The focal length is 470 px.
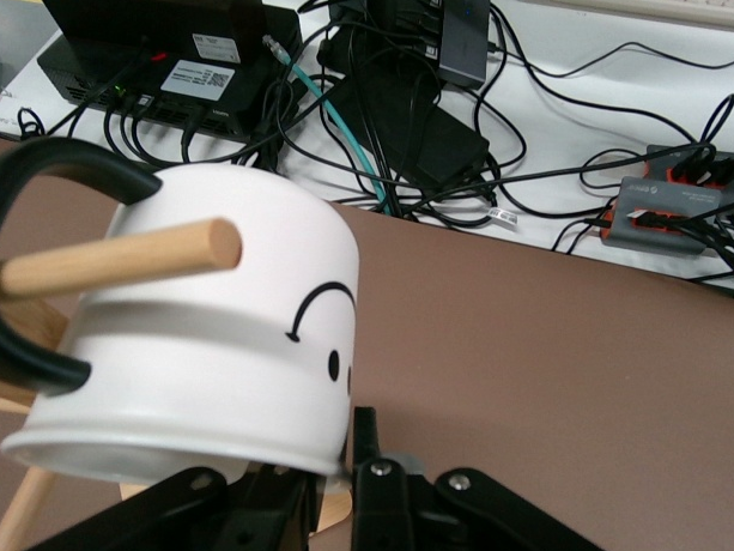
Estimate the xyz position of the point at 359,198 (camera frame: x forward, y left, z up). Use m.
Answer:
(0.502, 0.008, 0.083)

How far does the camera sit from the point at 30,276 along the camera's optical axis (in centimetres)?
9.9

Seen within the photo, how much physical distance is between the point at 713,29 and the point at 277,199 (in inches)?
30.14

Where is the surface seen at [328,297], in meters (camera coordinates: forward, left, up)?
(0.140, 0.011, -0.007)

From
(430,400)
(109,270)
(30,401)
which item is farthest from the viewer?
(430,400)

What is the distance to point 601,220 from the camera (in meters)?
0.46

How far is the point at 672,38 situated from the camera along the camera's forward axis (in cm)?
62.0

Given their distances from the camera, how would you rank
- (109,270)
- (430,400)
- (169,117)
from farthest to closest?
(169,117) > (430,400) > (109,270)

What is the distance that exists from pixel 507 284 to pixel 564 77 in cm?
32.2

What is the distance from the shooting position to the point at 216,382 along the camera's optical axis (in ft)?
0.36

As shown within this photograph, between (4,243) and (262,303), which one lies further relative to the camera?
(4,243)

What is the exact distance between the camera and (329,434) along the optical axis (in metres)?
0.13

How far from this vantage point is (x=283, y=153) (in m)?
0.53

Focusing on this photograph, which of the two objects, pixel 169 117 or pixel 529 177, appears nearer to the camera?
pixel 529 177

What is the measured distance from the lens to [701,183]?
466 millimetres

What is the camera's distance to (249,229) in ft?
0.43

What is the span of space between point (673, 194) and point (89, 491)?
578 mm

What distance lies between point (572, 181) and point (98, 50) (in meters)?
0.56

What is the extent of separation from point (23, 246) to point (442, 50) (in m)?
0.51

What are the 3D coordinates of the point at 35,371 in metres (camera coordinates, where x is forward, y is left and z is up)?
(0.101, 0.073, -0.021)

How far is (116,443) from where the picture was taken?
103mm

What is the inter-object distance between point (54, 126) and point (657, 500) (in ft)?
2.38

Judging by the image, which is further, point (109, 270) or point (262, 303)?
point (262, 303)
